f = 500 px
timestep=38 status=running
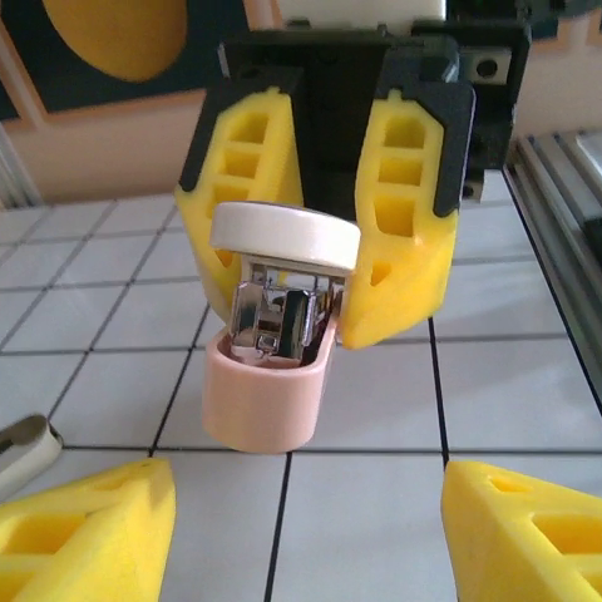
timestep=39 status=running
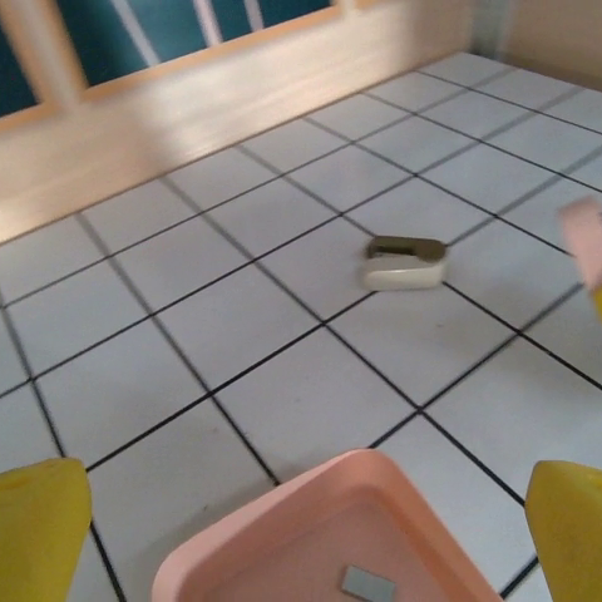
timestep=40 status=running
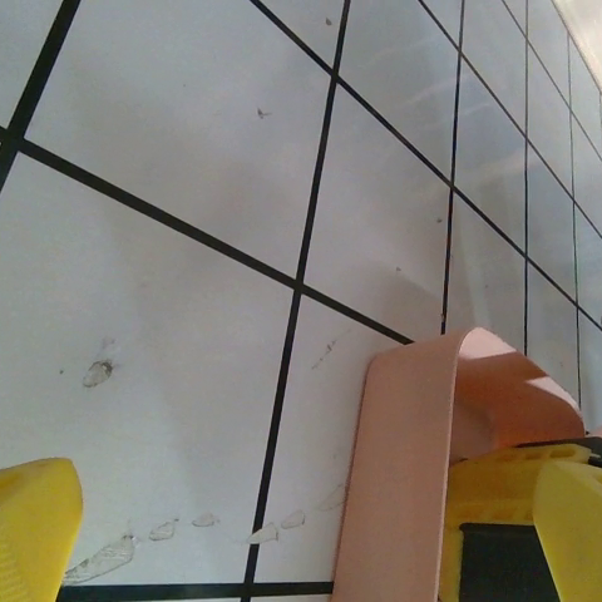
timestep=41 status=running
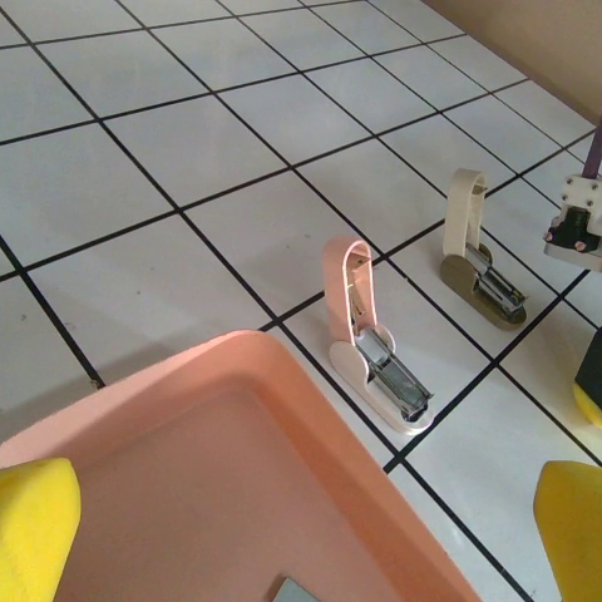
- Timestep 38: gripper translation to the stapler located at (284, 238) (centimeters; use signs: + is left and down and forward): (0.4, -4.6, 0.9)
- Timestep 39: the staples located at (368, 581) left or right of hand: right
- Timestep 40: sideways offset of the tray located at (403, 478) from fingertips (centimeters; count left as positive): -3.2
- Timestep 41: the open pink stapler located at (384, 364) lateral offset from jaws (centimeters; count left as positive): -4.3
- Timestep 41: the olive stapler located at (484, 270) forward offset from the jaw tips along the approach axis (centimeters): 23.6
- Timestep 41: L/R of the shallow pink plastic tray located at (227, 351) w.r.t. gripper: left
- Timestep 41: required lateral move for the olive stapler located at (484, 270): right
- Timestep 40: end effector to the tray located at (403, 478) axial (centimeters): 5.2
